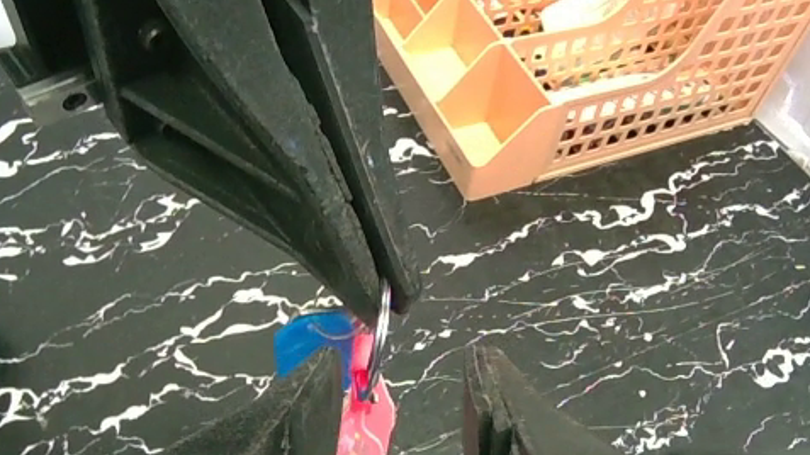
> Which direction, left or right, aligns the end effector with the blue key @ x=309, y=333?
left
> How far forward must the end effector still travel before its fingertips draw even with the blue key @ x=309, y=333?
approximately 13 mm
